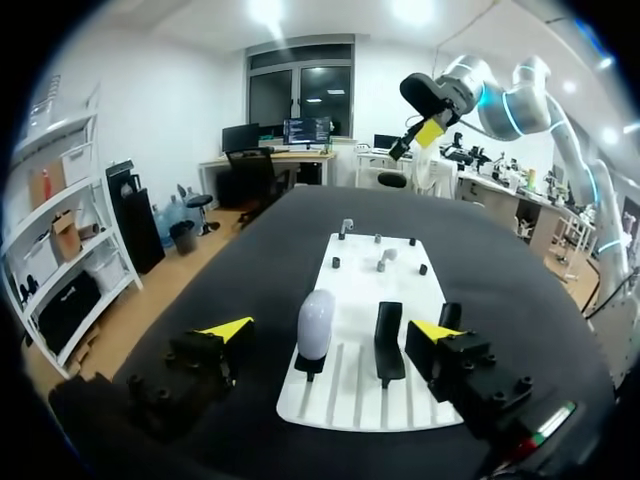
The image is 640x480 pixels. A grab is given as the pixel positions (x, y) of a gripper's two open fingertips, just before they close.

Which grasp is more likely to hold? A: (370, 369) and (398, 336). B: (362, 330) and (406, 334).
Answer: B

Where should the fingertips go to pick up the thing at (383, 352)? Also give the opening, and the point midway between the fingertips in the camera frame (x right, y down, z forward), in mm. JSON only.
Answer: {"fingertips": [[359, 350], [409, 352]], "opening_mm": 44, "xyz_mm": [47, 90, 156]}

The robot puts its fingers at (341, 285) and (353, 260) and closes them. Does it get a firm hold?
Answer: No

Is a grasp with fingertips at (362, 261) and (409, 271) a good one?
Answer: Yes

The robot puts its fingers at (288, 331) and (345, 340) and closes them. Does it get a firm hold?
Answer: Yes

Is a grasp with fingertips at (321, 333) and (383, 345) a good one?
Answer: No

